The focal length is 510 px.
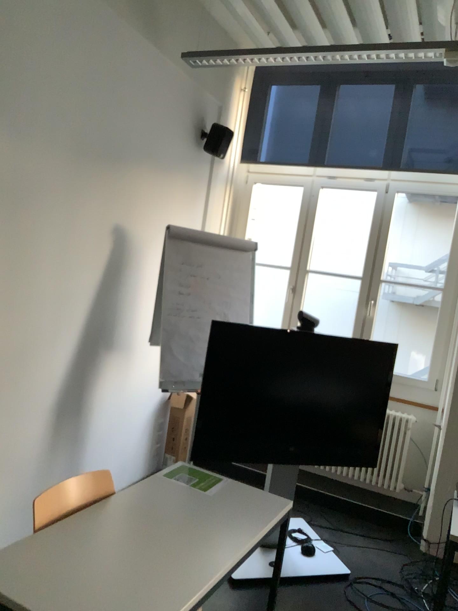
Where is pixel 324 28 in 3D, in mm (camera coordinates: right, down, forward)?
(656, -1840, 3484)

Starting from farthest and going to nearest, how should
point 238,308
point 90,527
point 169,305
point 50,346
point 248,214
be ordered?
point 248,214 → point 238,308 → point 169,305 → point 50,346 → point 90,527

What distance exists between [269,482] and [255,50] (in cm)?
266

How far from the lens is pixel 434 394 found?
13.1 ft

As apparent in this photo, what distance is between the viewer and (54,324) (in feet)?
9.33

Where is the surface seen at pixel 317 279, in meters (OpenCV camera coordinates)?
(0.78, -0.17, 4.46)

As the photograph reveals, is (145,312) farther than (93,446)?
Yes

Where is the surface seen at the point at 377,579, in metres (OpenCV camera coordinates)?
(0.89, 1.68, 3.06)

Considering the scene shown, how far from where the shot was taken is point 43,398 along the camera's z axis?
284cm

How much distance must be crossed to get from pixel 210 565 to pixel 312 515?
2336 millimetres

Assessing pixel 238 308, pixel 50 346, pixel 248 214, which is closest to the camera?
pixel 50 346

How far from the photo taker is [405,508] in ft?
12.6

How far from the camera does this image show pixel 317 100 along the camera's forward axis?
446 cm

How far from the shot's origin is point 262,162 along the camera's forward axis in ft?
14.9

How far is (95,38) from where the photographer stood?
9.09 feet

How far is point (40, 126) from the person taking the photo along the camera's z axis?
252cm

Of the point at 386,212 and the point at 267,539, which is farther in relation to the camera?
the point at 386,212

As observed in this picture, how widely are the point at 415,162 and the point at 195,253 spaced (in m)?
1.83

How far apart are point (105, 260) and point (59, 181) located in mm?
623

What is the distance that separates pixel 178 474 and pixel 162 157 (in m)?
2.17

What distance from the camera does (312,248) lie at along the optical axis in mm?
4449

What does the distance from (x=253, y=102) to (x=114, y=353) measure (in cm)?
256

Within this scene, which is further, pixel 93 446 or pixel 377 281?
pixel 377 281
